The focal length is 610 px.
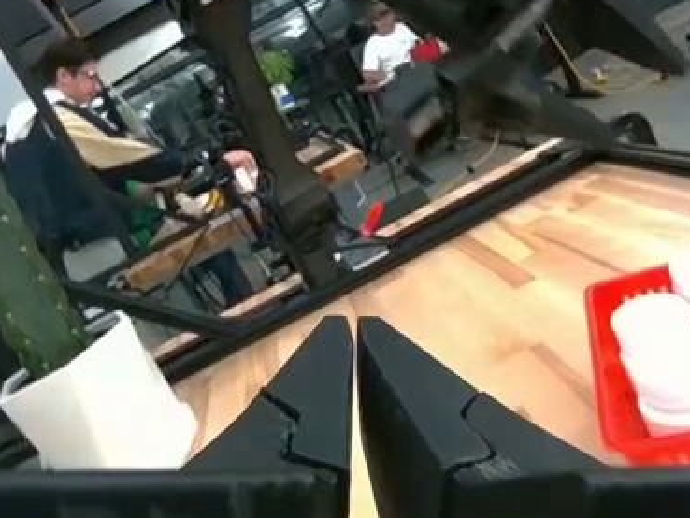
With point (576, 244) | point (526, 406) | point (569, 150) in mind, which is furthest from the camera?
point (569, 150)

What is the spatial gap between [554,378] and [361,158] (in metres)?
1.380

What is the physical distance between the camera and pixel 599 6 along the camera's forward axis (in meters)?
0.318

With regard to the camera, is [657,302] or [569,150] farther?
[569,150]

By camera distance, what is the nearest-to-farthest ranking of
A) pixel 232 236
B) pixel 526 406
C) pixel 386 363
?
1. pixel 386 363
2. pixel 526 406
3. pixel 232 236

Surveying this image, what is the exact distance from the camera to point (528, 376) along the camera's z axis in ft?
1.456

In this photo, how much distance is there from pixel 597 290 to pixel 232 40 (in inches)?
17.50

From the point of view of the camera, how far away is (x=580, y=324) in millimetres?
472

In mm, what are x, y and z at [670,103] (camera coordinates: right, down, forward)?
(1862, -894, 3574)

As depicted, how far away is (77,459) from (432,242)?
466mm

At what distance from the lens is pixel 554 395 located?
0.413 metres

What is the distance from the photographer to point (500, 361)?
0.477m

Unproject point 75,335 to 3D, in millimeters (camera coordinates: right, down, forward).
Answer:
(-247, 70, 544)

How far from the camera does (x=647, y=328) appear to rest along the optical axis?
1.002 ft

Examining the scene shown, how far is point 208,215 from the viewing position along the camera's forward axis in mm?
1859

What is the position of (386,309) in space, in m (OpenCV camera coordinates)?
(0.043, 0.054, 0.665)

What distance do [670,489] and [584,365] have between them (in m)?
0.420

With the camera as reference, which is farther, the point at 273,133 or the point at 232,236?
the point at 232,236

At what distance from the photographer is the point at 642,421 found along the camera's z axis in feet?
0.971

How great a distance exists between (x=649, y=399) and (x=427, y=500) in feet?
0.810

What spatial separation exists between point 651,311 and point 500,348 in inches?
7.26

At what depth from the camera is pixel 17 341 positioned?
52.7cm

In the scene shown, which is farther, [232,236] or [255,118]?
[232,236]
